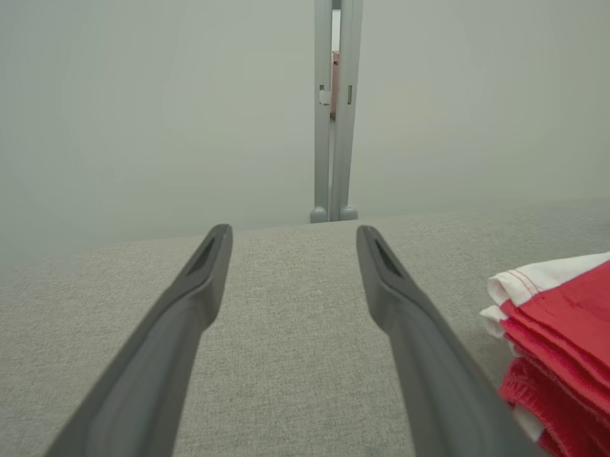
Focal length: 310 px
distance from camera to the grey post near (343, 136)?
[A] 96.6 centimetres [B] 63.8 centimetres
[B] 63.8 centimetres

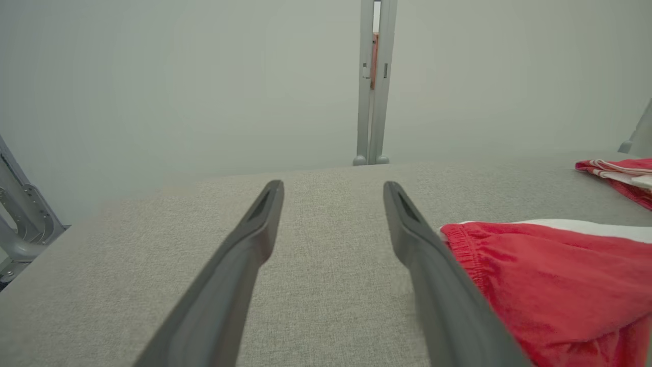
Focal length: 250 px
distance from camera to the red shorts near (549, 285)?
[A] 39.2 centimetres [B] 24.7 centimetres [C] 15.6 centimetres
[C] 15.6 centimetres

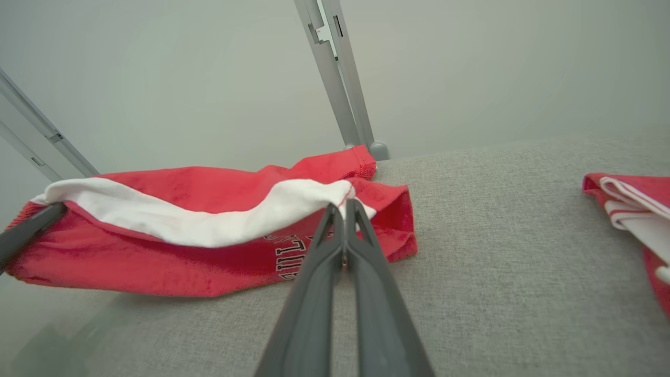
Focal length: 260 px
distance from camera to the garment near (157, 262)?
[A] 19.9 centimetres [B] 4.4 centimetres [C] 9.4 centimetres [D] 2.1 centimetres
[A] 19.9 centimetres

